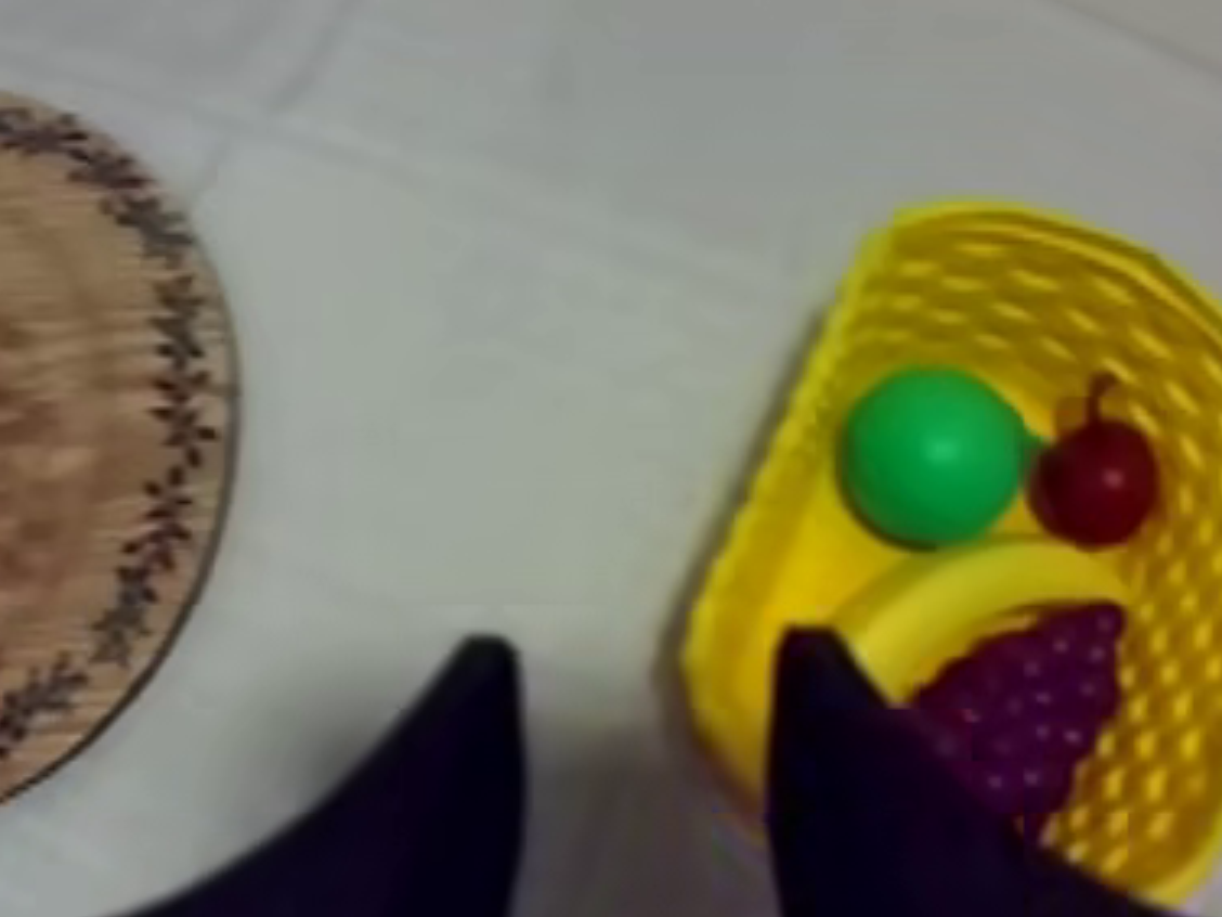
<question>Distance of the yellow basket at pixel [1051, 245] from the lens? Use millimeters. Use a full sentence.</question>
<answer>From where the picture was taken, the yellow basket at pixel [1051, 245] is about 409 millimeters away.</answer>
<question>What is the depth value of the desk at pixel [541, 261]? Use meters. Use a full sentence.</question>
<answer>Looking through the camera, the desk at pixel [541, 261] is about 0.484 meters away.</answer>
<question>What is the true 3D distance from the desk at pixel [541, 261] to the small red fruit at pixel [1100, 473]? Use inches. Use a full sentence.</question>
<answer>The desk at pixel [541, 261] and the small red fruit at pixel [1100, 473] are 8.8 inches apart.</answer>
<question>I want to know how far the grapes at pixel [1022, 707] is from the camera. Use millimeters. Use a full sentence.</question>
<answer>Relative to the camera, the grapes at pixel [1022, 707] sits at a depth of 397 millimeters.</answer>
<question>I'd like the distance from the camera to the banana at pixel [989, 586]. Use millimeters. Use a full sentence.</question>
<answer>The camera sees the banana at pixel [989, 586] at a depth of 423 millimeters.</answer>
